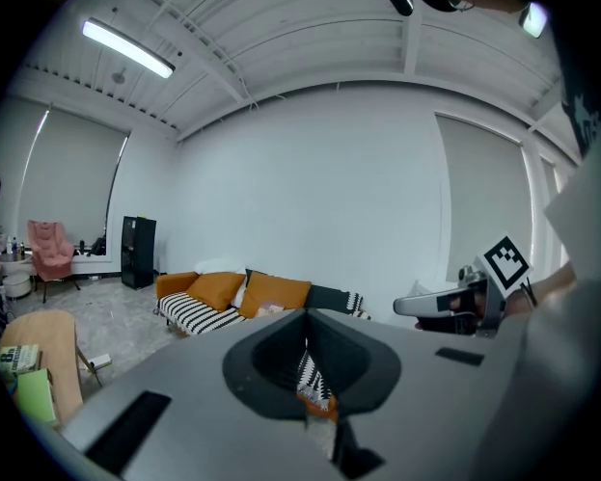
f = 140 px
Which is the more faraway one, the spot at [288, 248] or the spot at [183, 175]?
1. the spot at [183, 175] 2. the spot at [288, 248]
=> 1
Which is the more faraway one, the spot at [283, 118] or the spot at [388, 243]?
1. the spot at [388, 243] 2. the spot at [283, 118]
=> 2
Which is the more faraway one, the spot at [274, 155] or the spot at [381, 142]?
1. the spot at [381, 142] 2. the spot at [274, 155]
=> 2
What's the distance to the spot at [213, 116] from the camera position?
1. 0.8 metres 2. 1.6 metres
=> 2
